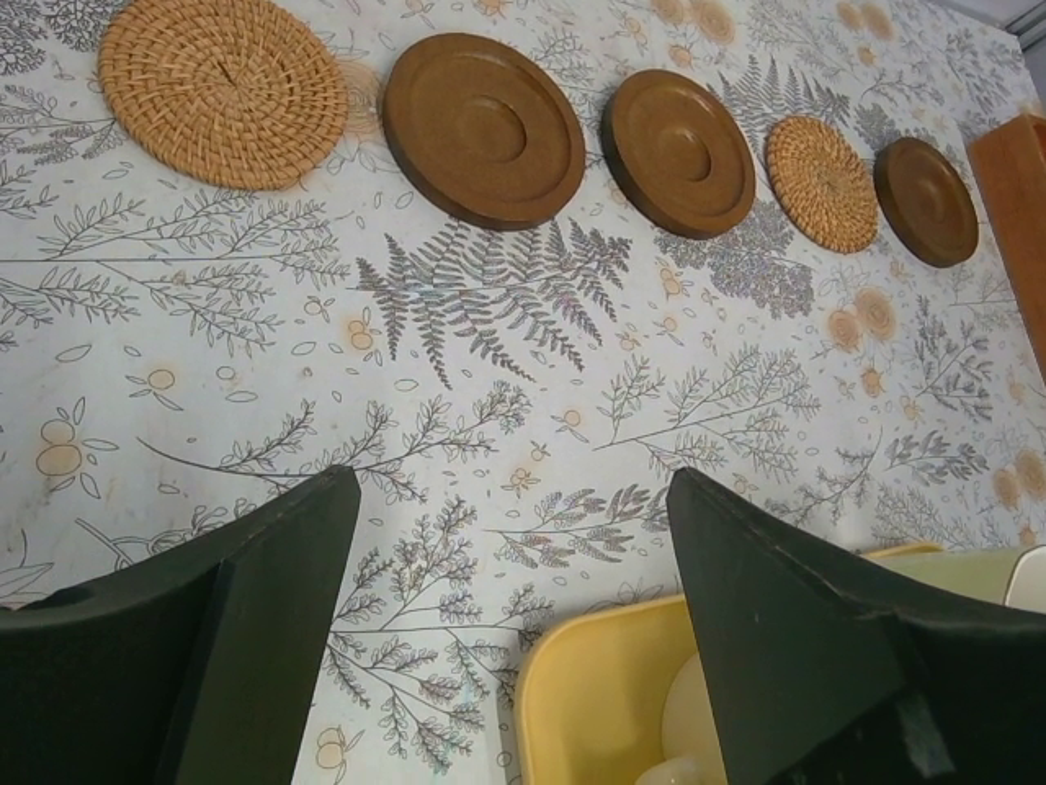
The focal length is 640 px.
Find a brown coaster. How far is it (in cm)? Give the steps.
Pixel: (226, 89)
Edges: (107, 94), (347, 94)
Apparent size = 347 - 107 = 240 px
Actual size ≈ 9.7 cm
Distance = focal length × actual size / apparent size = 640 × 9.7 / 240 = 25.9 cm
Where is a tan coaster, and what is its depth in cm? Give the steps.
Pixel: (819, 175)
Edges: (783, 122), (862, 247)
Apparent size = √((862 - 783)² + (247 - 122)²) = 148 px
Actual size ≈ 10.5 cm
Distance = focal length × actual size / apparent size = 640 × 10.5 / 148 = 45.4 cm
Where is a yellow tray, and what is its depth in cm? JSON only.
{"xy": [597, 677], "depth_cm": 27.6}
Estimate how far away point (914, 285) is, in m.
0.47
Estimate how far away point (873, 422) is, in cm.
40.8
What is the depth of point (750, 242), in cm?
40.2
